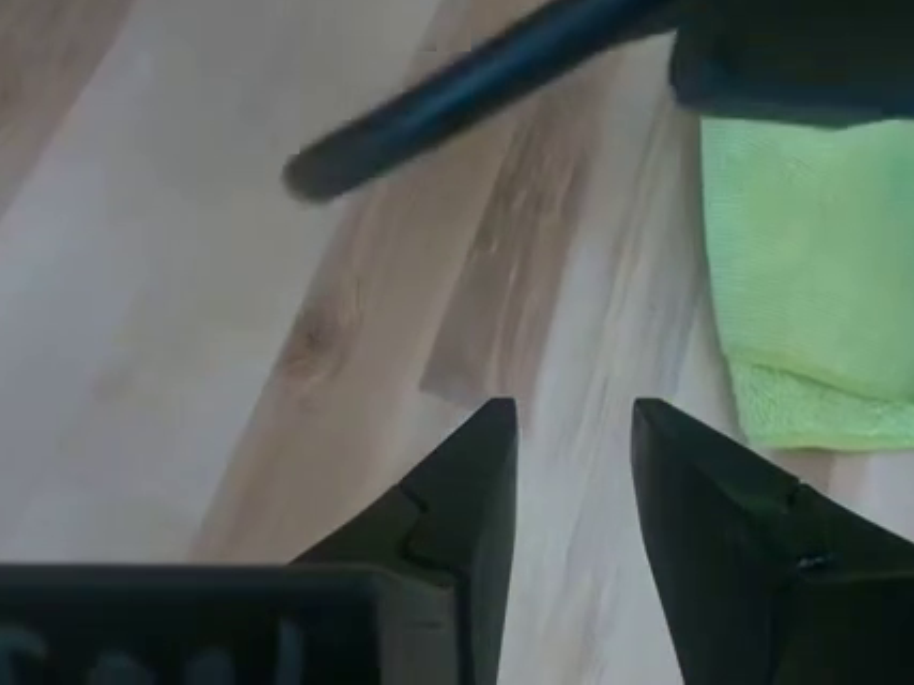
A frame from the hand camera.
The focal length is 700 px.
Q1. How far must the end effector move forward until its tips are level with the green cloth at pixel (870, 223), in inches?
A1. 7.3 inches

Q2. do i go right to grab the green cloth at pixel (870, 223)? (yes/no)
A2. yes

